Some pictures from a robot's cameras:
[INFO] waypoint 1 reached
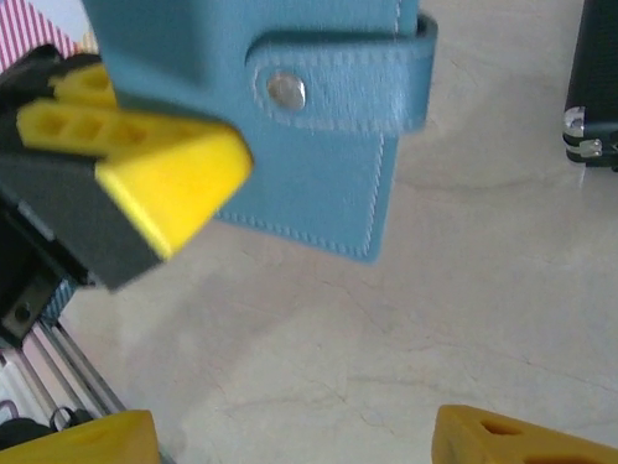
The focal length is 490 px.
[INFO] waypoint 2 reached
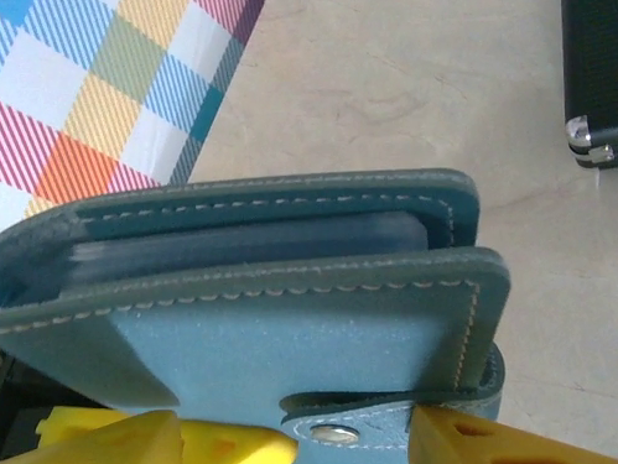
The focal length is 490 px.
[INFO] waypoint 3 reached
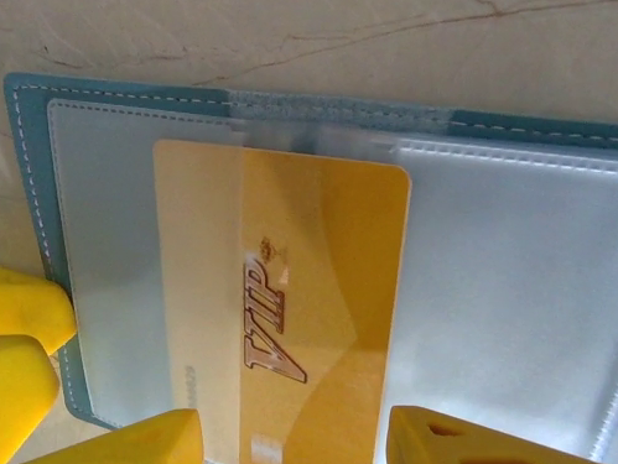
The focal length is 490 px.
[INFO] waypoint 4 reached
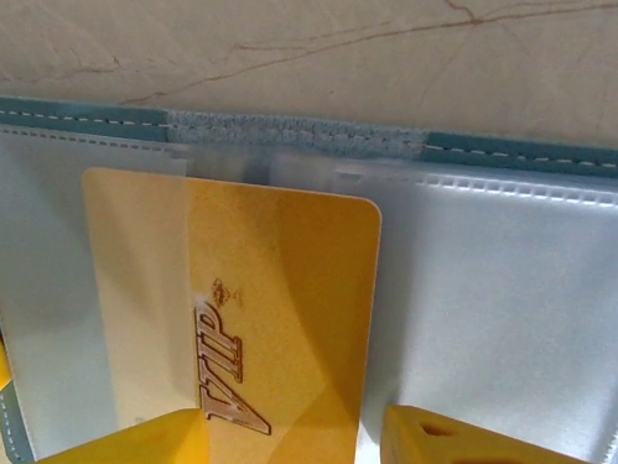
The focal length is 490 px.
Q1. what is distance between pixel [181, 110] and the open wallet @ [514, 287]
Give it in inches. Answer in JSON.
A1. {"answer_in": 2.5}

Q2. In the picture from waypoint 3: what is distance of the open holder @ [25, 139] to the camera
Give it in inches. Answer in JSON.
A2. {"answer_in": 4.8}

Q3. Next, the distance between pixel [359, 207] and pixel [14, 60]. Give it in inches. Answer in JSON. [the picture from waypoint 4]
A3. {"answer_in": 2.9}

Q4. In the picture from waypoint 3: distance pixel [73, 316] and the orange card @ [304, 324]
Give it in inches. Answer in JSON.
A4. {"answer_in": 2.9}

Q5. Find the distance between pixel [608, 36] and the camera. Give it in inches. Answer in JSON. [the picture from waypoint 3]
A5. {"answer_in": 3.2}

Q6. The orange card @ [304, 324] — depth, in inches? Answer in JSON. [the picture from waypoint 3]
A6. {"answer_in": 4.1}

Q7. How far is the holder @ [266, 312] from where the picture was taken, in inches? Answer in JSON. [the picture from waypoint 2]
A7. {"answer_in": 2.5}

